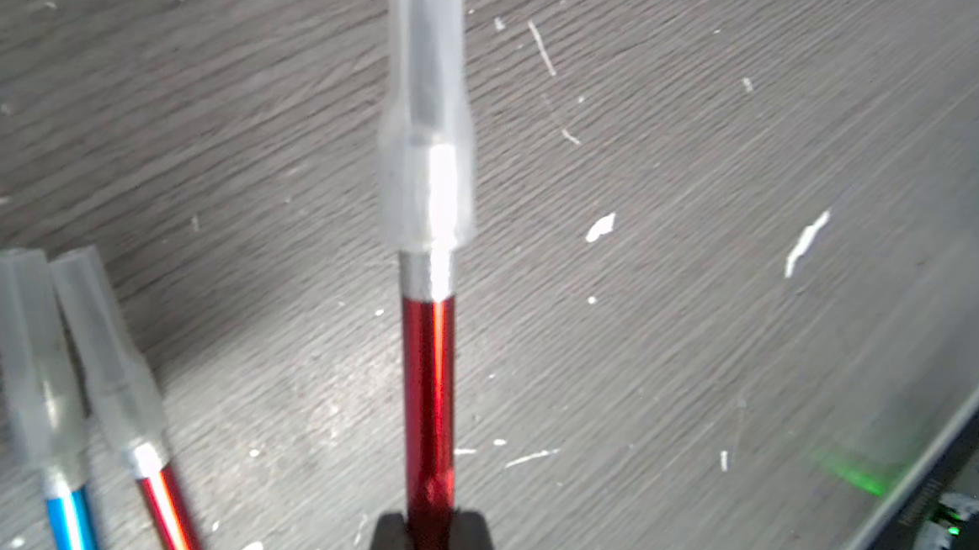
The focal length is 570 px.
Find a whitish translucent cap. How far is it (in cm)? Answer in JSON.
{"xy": [120, 385], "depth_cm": 12.1}
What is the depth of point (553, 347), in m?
0.179
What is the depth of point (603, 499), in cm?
19.7
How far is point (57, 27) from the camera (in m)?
0.112
